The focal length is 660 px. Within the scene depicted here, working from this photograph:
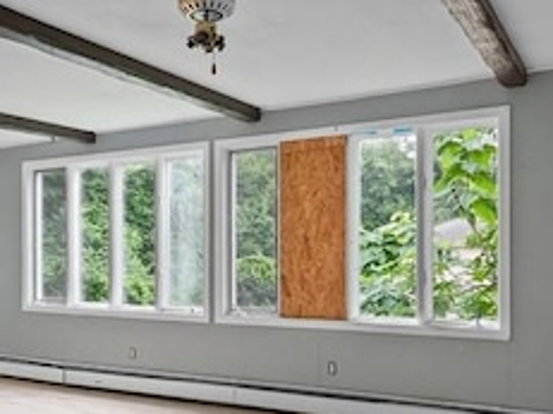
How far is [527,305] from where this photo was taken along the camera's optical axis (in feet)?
15.8

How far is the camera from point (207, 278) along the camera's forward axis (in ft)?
20.0

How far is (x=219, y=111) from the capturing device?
5471 millimetres

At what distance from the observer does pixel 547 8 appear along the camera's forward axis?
3741 mm

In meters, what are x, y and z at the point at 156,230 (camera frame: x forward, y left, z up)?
(6.50, 1.23, -0.26)

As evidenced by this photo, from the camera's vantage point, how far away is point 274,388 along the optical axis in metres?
5.66

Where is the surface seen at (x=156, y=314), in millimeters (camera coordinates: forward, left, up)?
(6342, 1209, -1084)

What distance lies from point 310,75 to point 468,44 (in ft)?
3.62

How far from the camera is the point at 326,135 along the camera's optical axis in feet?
18.6

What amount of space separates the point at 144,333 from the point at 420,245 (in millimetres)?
2847

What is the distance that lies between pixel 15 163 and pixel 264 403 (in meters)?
4.07

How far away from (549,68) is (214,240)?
3016 millimetres

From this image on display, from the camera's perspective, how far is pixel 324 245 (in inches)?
220

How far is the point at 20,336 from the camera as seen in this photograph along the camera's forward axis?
7.18 m

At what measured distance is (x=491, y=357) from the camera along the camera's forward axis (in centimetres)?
490

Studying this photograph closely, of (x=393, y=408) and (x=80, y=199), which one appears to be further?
(x=80, y=199)

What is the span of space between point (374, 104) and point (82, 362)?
395 centimetres

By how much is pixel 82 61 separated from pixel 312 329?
115 inches

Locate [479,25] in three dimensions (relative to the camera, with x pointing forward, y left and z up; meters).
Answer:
(3.63, -1.03, 0.92)

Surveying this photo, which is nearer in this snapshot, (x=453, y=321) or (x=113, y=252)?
(x=453, y=321)
